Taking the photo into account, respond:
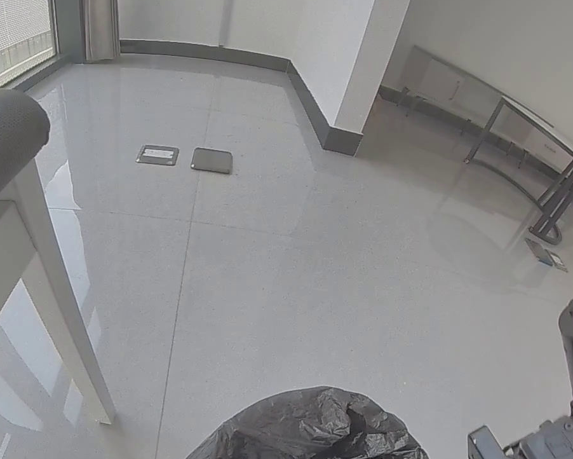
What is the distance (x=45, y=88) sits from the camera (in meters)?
1.313

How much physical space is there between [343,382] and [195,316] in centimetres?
30.0

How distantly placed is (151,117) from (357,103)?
75.3 cm

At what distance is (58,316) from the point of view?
21.4 centimetres

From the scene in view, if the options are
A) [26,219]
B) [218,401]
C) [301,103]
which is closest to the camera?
[26,219]

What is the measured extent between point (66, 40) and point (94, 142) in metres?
1.201

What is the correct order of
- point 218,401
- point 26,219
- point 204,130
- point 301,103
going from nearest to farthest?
1. point 26,219
2. point 218,401
3. point 204,130
4. point 301,103

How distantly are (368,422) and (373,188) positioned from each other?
100.6 centimetres

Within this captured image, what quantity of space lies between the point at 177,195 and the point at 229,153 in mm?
315

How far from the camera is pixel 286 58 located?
2189 mm

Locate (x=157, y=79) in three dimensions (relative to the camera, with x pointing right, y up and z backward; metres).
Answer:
(-0.601, 0.790, -1.589)

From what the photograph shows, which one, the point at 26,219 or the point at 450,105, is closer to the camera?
the point at 26,219

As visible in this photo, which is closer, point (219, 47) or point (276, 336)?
point (276, 336)

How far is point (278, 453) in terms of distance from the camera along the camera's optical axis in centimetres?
24.3

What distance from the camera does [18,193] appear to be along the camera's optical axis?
14.3cm

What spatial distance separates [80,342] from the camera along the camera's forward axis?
0.250 metres

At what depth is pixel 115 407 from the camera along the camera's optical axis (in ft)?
1.285

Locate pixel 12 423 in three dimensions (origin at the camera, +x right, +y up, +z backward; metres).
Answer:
(-0.393, -0.266, -0.309)

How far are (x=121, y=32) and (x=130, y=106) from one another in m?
1.089

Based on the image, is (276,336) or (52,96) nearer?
(276,336)

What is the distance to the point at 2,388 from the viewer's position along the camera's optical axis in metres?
0.342

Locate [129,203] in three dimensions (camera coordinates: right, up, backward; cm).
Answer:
(-38.2, 7.9, -77.3)

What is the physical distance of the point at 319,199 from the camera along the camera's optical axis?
1026 millimetres
